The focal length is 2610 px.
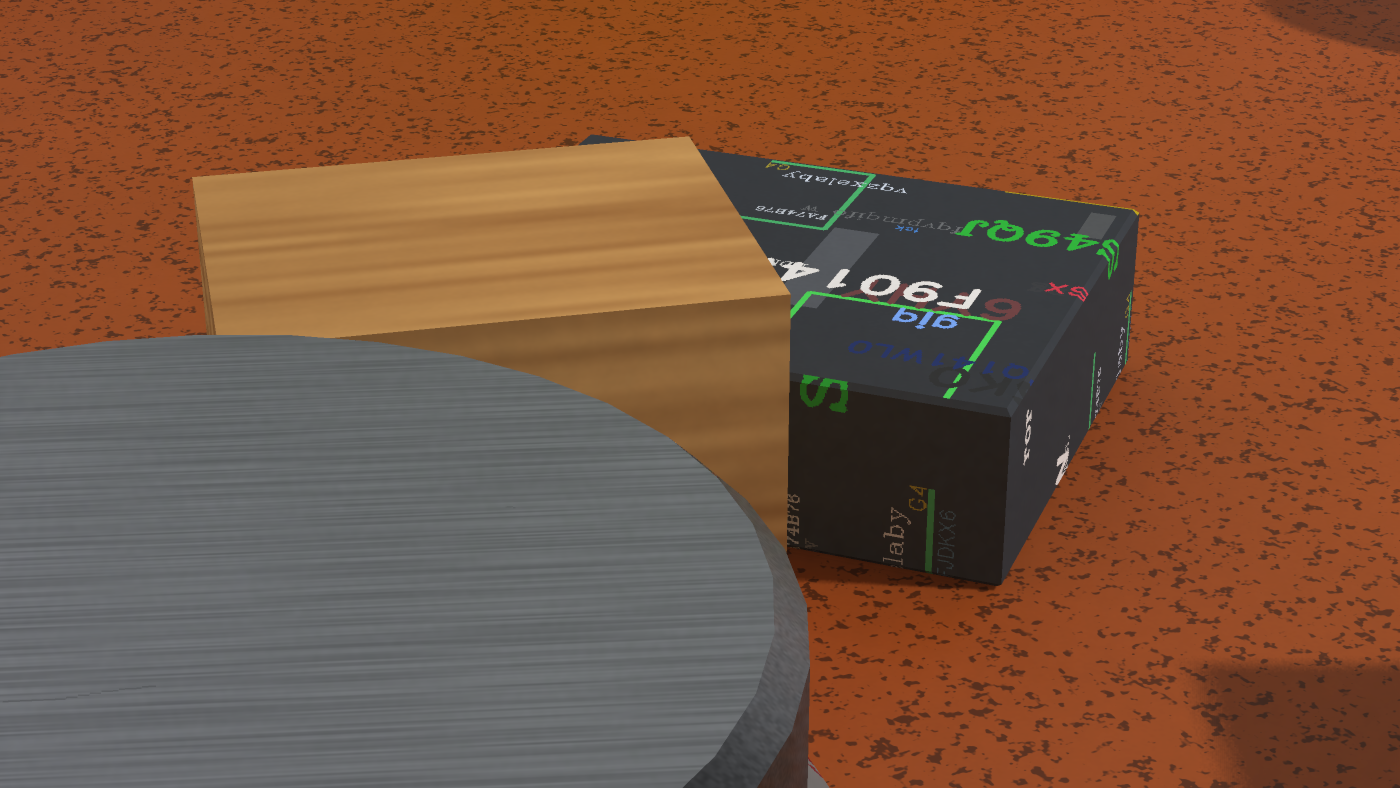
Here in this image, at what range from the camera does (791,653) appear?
0.475ft

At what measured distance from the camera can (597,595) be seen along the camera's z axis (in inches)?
5.84

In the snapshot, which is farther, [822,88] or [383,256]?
[822,88]

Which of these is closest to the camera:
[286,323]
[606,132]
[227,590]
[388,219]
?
[227,590]

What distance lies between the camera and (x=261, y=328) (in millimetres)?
264

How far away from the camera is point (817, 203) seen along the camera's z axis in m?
0.39

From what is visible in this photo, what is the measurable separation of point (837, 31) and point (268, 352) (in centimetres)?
37.4

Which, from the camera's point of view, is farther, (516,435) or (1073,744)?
(1073,744)

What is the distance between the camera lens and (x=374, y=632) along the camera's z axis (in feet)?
0.47

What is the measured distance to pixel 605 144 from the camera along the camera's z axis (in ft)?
1.02

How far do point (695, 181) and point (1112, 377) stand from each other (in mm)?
108

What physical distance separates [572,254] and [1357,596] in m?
0.12

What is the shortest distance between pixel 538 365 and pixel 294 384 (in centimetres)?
9.6

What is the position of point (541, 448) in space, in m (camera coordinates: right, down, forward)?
(-0.010, 0.003, 0.165)

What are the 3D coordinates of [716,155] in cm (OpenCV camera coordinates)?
(0.3, -3.7, 40.4)

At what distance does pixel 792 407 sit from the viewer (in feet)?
1.10

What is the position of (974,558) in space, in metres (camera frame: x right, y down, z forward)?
(0.035, 0.021, 0.335)

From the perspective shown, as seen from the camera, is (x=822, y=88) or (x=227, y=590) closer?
(x=227, y=590)

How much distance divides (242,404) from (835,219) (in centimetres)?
21.8

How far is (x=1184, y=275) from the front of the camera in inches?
16.79

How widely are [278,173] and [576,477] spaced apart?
0.494ft

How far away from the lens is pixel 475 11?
552mm

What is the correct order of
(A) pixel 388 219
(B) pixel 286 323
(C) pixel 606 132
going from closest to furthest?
(B) pixel 286 323, (A) pixel 388 219, (C) pixel 606 132
